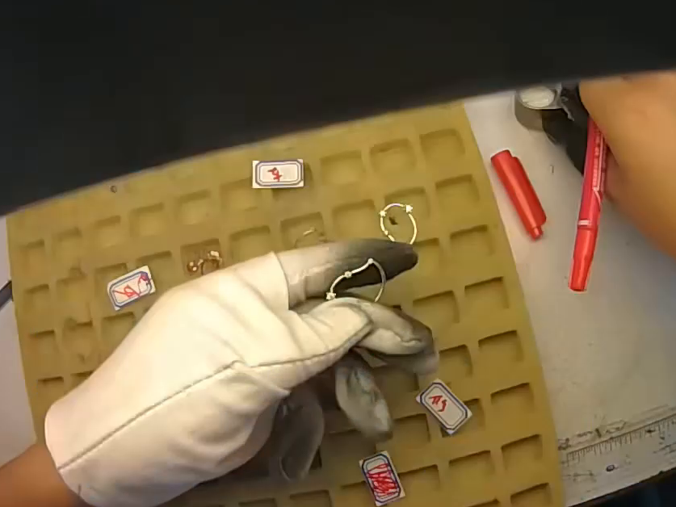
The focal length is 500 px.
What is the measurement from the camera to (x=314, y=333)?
155 millimetres

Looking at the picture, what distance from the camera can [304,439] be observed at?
0.169 metres

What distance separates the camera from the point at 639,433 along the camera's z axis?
213mm

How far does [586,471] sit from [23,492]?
0.843 feet

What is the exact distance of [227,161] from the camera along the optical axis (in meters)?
0.240

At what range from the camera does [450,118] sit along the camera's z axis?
9.34 inches

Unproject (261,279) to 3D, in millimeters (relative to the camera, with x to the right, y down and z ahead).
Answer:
(-25, 9, 161)

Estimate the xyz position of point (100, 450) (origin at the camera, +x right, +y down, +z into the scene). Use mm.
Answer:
(-73, 62, 134)

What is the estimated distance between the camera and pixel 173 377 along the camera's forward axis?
0.457 feet

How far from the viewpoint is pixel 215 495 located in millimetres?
211

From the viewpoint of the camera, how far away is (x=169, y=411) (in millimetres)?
136

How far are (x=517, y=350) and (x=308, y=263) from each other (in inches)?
4.43

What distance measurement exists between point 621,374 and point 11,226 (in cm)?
34.2

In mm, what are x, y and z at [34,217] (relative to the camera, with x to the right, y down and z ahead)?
(-169, -20, 240)

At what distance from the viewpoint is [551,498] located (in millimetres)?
198
